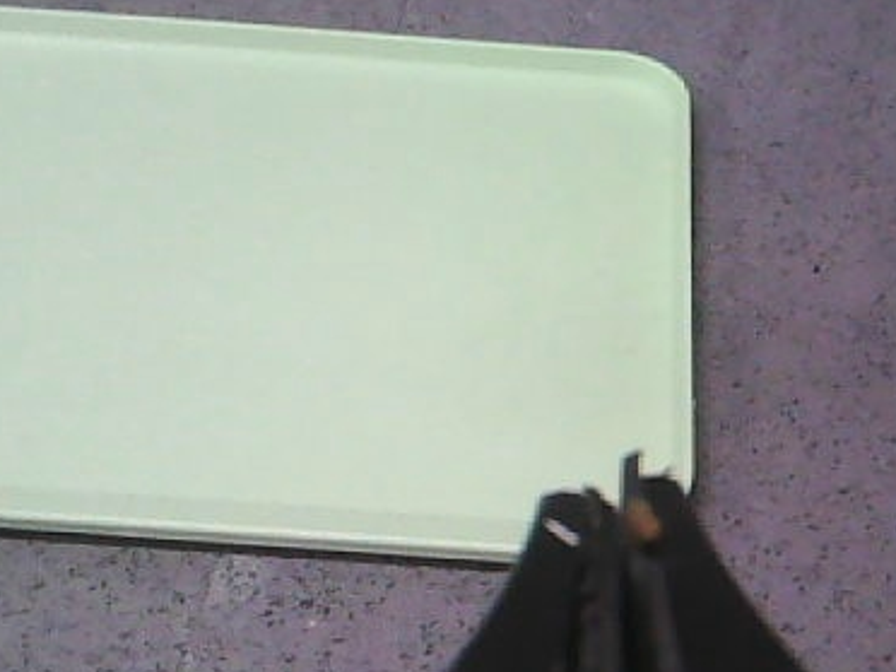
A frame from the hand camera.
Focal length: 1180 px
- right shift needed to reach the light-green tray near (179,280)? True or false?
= False.
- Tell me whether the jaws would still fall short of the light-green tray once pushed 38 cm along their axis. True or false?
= False.
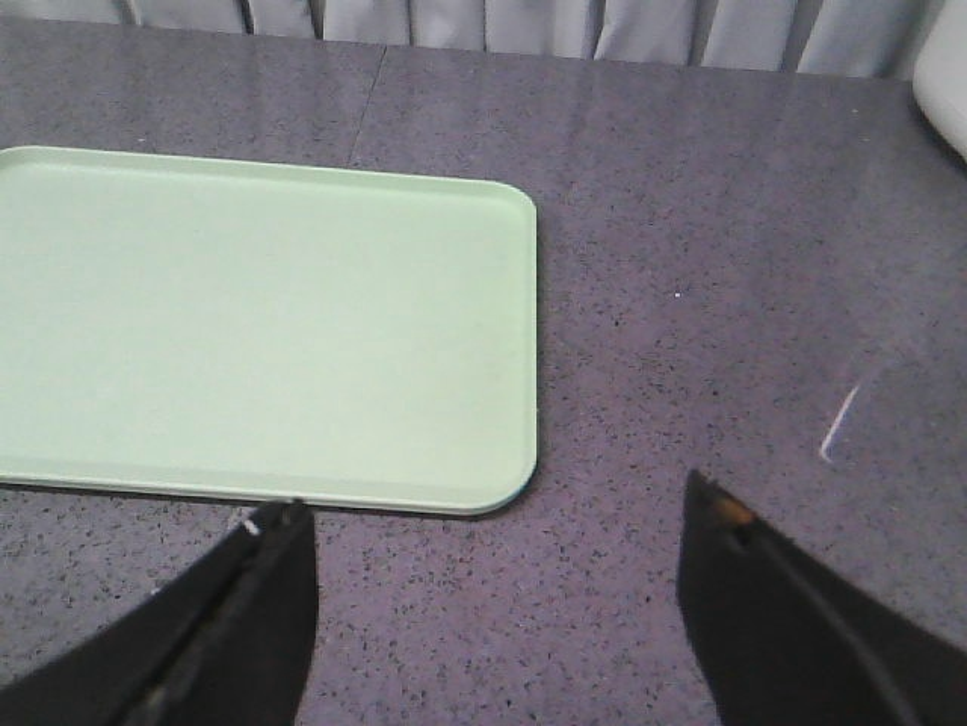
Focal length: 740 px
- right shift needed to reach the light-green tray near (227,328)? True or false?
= False.
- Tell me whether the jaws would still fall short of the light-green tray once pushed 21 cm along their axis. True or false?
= True.
